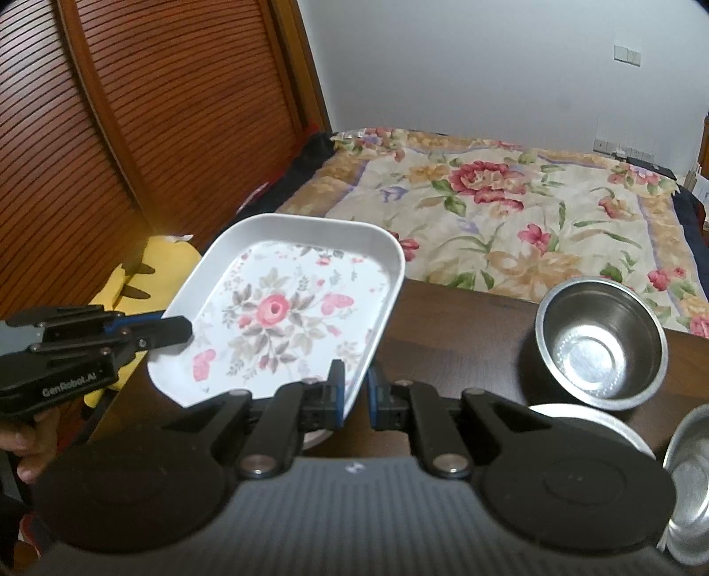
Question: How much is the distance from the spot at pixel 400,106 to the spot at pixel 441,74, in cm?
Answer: I get 33.9 centimetres.

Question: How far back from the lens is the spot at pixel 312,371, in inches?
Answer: 6.3 inches.

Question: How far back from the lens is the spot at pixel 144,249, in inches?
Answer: It's roughly 24.8 inches from the lens.

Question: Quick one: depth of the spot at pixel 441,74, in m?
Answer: It's about 1.505 metres away.

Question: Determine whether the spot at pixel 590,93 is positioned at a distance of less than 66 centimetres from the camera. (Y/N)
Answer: N

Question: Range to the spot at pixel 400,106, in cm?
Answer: The spot at pixel 400,106 sits about 176.1 centimetres away.

